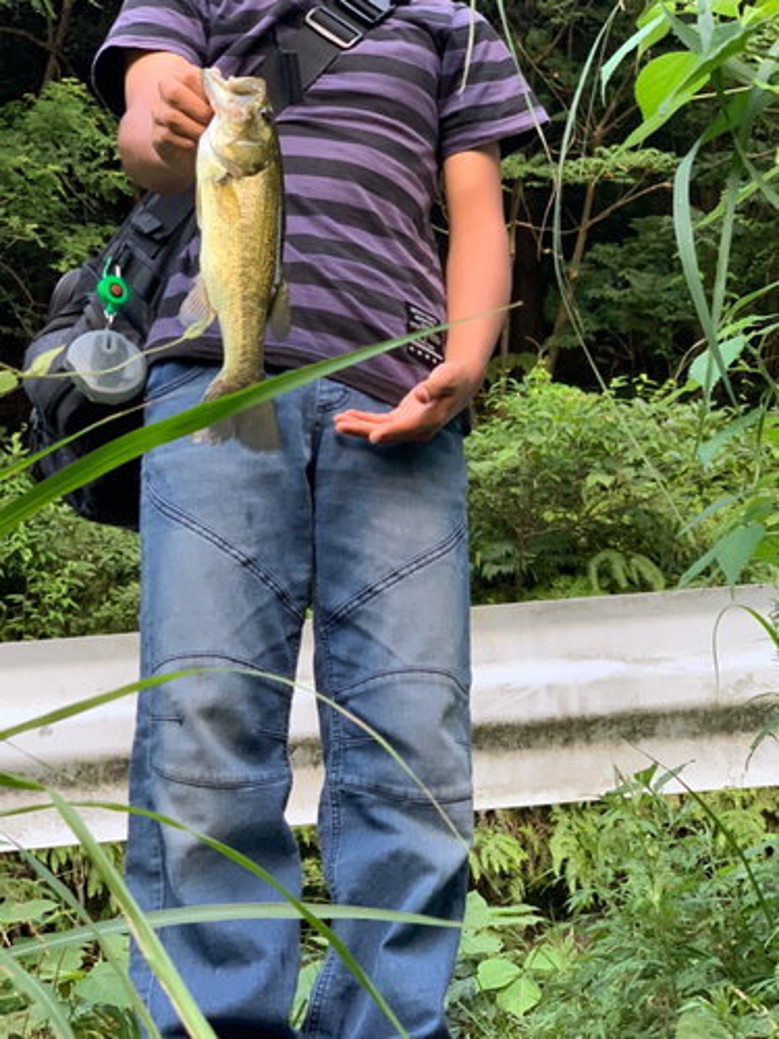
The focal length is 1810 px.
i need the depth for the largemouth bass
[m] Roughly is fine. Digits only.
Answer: 1.7
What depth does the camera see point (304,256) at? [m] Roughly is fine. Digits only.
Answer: 2.0
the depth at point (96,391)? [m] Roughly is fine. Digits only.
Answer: 2.0
